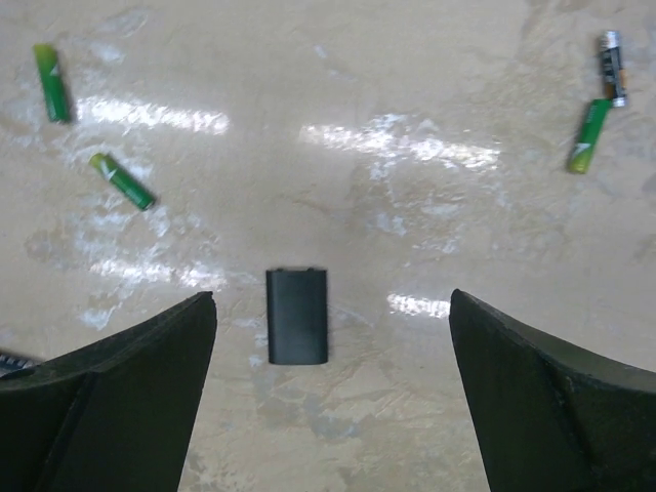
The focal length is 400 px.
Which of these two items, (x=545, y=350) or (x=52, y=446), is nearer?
(x=52, y=446)

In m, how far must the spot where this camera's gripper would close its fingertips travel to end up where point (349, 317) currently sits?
0.12

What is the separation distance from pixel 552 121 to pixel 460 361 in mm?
181

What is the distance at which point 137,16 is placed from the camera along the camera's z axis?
0.774 ft

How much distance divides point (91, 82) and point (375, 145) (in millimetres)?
177

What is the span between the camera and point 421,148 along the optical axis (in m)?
0.25

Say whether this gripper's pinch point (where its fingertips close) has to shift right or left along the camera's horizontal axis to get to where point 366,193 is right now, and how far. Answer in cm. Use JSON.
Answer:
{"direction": "right", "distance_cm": 2.0}

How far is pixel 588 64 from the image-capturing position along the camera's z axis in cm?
23.6

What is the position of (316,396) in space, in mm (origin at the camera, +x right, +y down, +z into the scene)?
(-14, 98, 275)

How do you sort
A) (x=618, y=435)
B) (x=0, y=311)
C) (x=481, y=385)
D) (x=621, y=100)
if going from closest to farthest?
(x=618, y=435), (x=481, y=385), (x=621, y=100), (x=0, y=311)

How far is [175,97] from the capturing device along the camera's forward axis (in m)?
0.24

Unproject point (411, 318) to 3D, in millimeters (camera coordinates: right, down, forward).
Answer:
(49, 43, 265)

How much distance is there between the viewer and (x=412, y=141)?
0.25m

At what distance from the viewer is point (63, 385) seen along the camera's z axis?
6.5 cm

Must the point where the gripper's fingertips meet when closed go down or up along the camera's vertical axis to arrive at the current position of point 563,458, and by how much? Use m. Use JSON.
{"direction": "down", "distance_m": 0.021}

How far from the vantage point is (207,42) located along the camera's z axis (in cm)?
23.8

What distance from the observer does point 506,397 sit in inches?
3.89

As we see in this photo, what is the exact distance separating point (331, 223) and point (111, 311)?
159 millimetres

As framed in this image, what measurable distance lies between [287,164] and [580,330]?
0.22 m

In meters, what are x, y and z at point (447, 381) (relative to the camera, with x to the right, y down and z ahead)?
(0.075, 0.088, 0.272)

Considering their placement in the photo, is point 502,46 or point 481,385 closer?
point 481,385

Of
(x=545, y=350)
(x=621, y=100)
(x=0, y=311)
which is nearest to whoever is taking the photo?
(x=545, y=350)

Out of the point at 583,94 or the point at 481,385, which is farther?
the point at 583,94

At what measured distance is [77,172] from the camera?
0.25 metres

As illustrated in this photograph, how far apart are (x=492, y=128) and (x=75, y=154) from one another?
259 mm

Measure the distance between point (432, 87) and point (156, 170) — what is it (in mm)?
177

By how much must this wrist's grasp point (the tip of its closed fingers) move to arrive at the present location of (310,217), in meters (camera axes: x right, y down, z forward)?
(-0.015, -0.040, 0.105)
